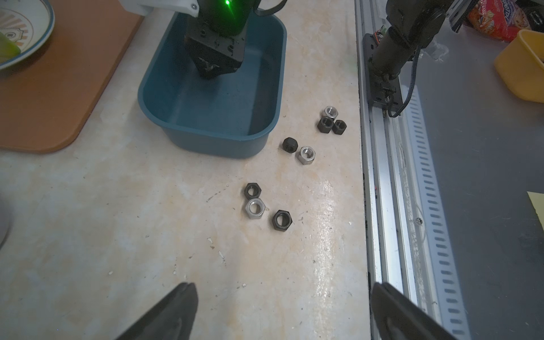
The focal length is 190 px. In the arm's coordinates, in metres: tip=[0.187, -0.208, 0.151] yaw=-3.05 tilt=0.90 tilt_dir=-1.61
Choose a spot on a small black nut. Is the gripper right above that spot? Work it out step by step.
Small black nut: at (252, 187)
Where the gripper would land: (260, 278)
Error right in the image ≈ -0.014 m
Error up in the image ≈ 0.105 m
Image right, in the arm's axes = (cos(yaw), sin(yaw)) = (cos(-3.05), sin(-3.05)) = (-0.996, -0.091)
Image up, in the arm's axes = (-sin(yaw), cos(yaw)) = (0.091, -0.996)
Move = error right * image right + error up * image up = -0.014 * (-0.996, -0.091) + 0.105 * (0.091, -0.996) = (0.023, -0.103) m
New position = tip + move = (0.187, -0.208) + (0.023, -0.103) = (0.210, -0.311) m
Distance to move = sqrt(0.023^2 + (-0.103)^2) = 0.106 m
Lined up (within 0.02 m)? 0.106 >= 0.02, so no
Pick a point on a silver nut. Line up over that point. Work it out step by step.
Silver nut: at (255, 207)
Where the gripper would land: (260, 278)
Error right in the image ≈ -0.008 m
Error up in the image ≈ 0.080 m
Image right, in the arm's axes = (cos(yaw), sin(yaw)) = (cos(-3.05), sin(-3.05)) = (-0.996, -0.091)
Image up, in the arm's axes = (-sin(yaw), cos(yaw)) = (0.091, -0.996)
Move = error right * image right + error up * image up = -0.008 * (-0.996, -0.091) + 0.080 * (0.091, -0.996) = (0.015, -0.079) m
New position = tip + move = (0.187, -0.208) + (0.015, -0.079) = (0.202, -0.287) m
Distance to move = sqrt(0.015^2 + (-0.079)^2) = 0.080 m
Lined up already (within 0.02 m)? 0.080 >= 0.02, so no
